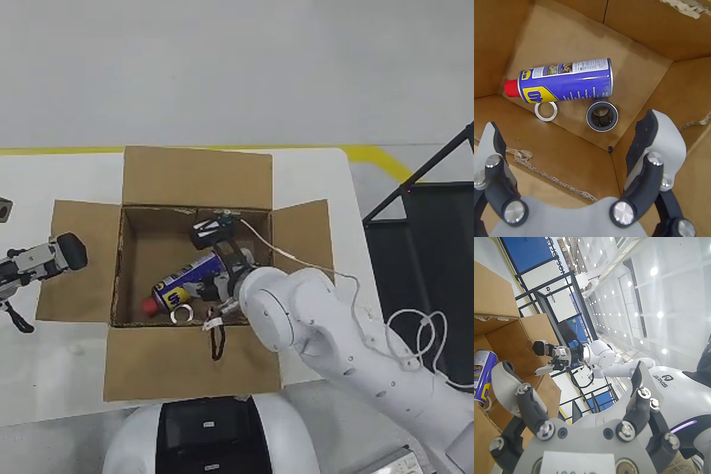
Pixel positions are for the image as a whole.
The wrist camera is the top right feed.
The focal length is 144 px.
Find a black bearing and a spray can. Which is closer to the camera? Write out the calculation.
Black bearing: at (601, 117), depth ≈ 26.0 cm
Spray can: at (567, 81), depth ≈ 22.9 cm
Depths: 22.9 < 26.0
Closer: spray can
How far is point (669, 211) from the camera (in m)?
0.071
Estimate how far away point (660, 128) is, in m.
0.082
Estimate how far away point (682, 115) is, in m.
0.170
